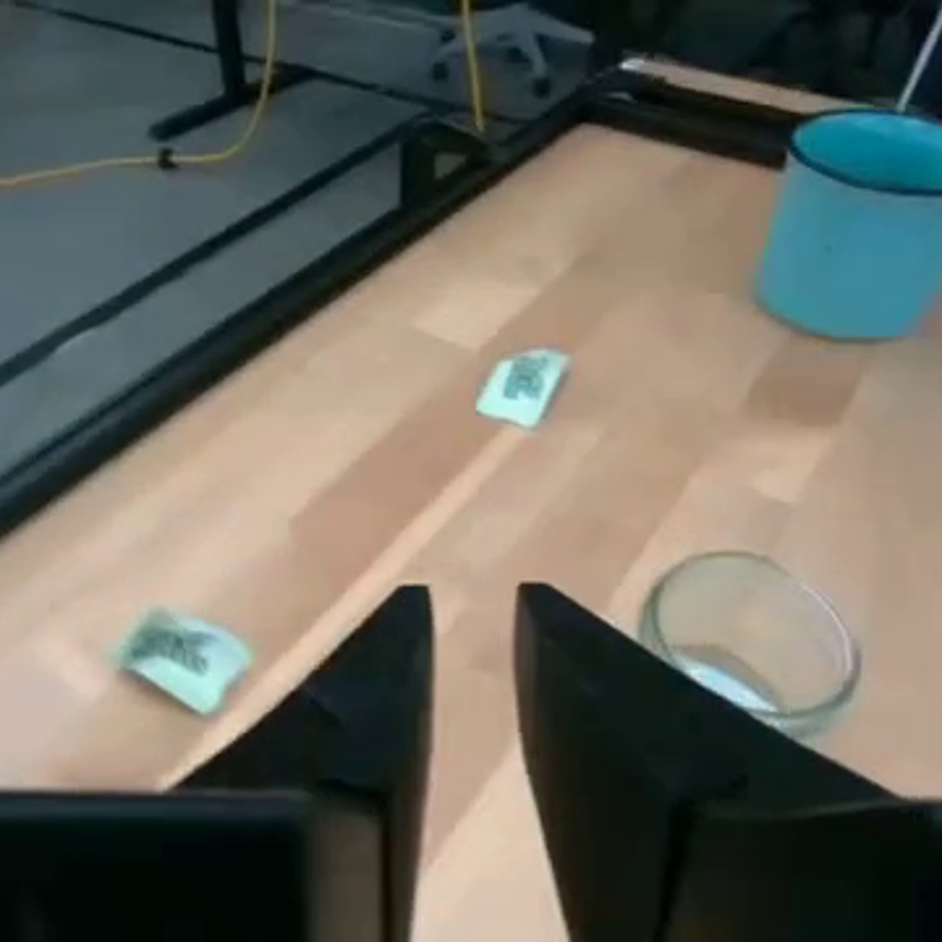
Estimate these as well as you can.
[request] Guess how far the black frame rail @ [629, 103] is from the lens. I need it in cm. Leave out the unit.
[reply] 71.7
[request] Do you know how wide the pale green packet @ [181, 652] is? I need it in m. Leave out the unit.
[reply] 0.031
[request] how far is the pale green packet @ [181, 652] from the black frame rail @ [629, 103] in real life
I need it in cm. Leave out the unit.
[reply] 61.6
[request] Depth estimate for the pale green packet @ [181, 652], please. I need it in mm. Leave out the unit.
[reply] 340
